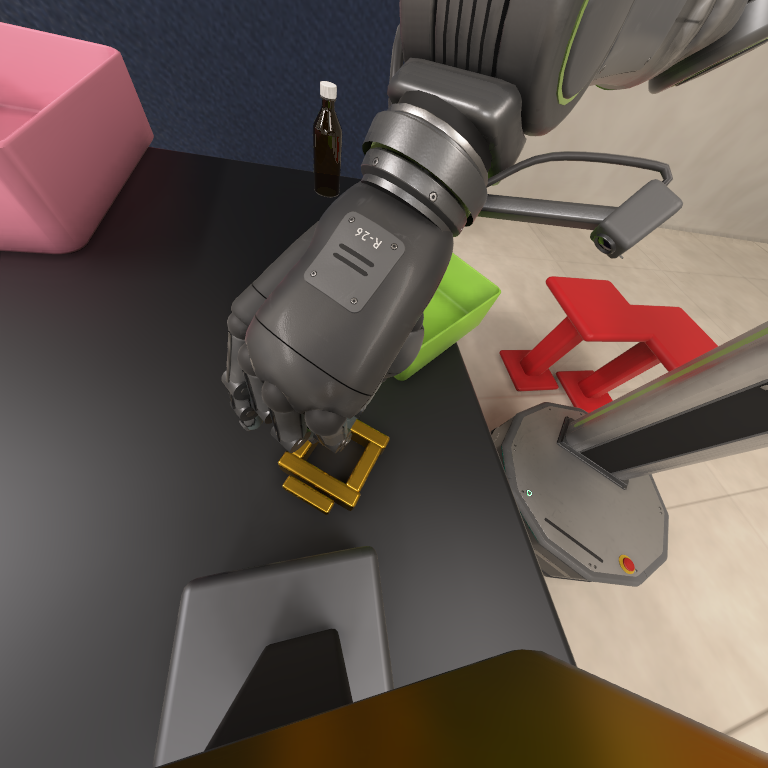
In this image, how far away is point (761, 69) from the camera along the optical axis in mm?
2006

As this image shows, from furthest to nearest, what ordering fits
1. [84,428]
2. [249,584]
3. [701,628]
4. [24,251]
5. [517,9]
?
1. [701,628]
2. [24,251]
3. [84,428]
4. [249,584]
5. [517,9]

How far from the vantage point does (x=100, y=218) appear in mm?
451

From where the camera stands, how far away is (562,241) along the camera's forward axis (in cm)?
240.6

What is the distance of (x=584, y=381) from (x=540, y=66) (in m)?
1.667

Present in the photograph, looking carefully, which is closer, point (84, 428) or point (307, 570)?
point (307, 570)

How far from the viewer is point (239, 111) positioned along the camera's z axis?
1.321m

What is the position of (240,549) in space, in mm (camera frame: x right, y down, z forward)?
(-141, 162, 266)

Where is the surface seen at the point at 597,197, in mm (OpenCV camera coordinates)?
(2089, -1825, 2654)

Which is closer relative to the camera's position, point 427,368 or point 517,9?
point 517,9

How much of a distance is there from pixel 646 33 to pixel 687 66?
15.6 centimetres

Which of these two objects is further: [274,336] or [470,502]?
[470,502]

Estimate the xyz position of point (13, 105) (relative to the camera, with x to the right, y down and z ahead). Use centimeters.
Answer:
(-76.6, -57.6, 56.0)

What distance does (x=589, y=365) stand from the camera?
63.41 inches

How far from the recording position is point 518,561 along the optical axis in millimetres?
309

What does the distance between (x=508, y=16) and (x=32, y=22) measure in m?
2.086

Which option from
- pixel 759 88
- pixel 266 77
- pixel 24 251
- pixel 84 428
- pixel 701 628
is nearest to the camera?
pixel 84 428

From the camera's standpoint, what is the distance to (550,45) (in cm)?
9.3

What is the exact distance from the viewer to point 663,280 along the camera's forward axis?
7.857 ft

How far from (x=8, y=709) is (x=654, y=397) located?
3.649 feet

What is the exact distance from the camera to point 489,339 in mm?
1558

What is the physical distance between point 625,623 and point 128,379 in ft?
5.080

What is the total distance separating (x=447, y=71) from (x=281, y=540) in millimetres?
358
